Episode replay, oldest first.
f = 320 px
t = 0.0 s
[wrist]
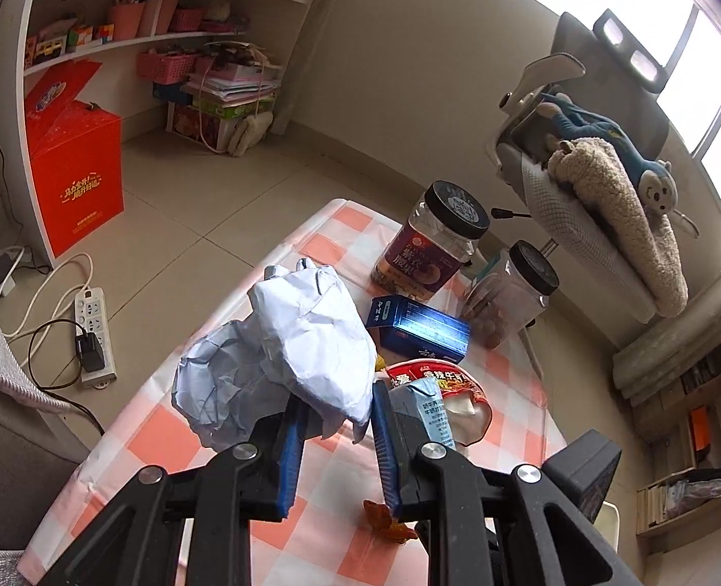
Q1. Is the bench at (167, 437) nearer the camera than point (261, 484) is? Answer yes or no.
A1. no

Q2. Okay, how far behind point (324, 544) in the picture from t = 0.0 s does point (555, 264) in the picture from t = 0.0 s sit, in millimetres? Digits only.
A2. 1016

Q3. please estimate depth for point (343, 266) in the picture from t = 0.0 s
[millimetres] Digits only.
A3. 462

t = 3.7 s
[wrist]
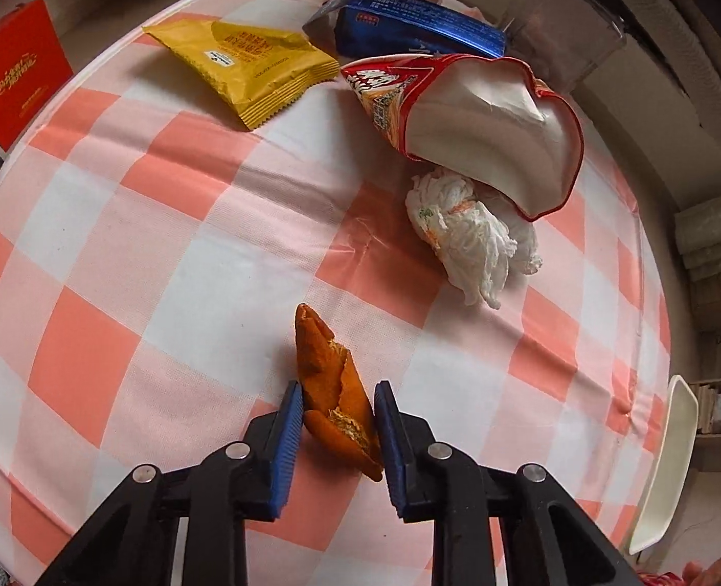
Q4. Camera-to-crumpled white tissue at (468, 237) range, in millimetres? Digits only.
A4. 119

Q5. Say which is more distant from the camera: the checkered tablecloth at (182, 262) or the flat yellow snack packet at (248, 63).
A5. flat yellow snack packet

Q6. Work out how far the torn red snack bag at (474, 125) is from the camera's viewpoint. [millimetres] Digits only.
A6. 107

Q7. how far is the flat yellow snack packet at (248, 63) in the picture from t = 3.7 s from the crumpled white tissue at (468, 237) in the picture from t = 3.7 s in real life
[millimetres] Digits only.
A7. 161

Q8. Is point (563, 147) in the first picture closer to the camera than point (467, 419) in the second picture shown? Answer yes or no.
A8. no

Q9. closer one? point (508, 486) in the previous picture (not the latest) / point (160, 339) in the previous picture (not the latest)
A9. point (508, 486) in the previous picture (not the latest)

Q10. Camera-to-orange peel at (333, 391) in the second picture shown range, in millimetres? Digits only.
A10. 110

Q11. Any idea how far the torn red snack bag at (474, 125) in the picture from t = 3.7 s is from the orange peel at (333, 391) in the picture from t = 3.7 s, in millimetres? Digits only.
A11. 116

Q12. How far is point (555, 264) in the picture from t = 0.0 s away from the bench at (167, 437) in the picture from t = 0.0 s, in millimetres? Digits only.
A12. 1490

